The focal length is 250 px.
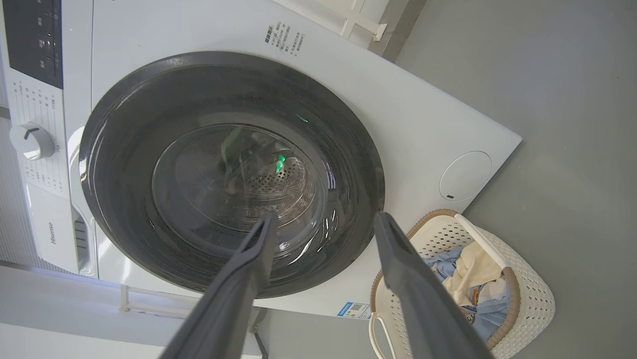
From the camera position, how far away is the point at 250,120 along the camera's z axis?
34.7cm

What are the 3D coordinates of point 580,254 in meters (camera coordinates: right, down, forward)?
(0.362, 0.106, 0.320)

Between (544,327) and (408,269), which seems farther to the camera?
(544,327)

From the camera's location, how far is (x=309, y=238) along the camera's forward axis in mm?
450

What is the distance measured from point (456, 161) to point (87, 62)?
1.807 ft

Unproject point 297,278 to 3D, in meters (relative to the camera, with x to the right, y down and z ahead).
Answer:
(-0.036, 0.197, 0.481)

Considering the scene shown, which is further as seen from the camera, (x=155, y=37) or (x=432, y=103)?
(x=432, y=103)

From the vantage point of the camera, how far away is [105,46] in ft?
0.940

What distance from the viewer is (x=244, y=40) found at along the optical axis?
0.293m

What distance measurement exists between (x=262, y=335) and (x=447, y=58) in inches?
65.75

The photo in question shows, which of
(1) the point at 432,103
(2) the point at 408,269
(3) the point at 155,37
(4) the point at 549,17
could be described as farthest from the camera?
(4) the point at 549,17

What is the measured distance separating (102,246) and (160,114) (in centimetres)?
30.7

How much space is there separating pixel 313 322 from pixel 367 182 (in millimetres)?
825

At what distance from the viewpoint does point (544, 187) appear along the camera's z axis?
38.4 centimetres

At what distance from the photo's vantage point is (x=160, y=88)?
29.5cm

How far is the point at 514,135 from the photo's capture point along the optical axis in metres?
0.414

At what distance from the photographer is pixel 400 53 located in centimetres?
95.3

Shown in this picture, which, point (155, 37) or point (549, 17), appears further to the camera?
point (549, 17)

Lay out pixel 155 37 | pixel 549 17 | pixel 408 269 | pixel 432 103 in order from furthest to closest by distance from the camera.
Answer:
pixel 549 17 → pixel 432 103 → pixel 155 37 → pixel 408 269

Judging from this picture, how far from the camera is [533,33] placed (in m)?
0.470

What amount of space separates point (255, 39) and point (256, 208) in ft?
0.968

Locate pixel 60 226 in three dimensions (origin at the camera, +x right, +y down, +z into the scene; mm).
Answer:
(-450, 86, 417)

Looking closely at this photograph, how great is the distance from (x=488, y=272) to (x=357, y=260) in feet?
0.758
